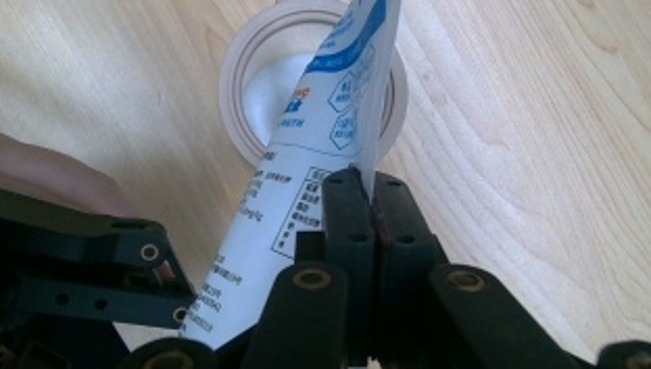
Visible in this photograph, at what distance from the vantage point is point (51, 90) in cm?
26.7

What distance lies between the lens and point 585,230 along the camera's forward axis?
0.295 meters

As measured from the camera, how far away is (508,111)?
0.290 metres

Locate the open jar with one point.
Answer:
[272, 86]

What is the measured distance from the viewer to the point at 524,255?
0.292m

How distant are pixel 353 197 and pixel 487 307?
4.3 cm

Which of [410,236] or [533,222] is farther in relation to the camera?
[533,222]

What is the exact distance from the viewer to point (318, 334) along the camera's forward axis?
0.197 ft

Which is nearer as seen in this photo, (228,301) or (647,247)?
(228,301)

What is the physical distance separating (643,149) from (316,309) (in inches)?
12.45

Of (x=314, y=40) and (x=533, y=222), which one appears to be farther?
(x=533, y=222)

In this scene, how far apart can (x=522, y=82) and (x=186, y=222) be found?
228 millimetres

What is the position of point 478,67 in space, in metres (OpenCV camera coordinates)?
(0.097, -0.074, 0.288)

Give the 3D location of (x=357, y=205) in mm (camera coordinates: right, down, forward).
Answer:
(7, 4, 97)

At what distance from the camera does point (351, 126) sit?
0.459ft

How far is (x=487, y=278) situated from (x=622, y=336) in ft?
0.963

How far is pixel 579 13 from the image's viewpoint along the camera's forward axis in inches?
11.53

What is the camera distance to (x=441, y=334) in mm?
69
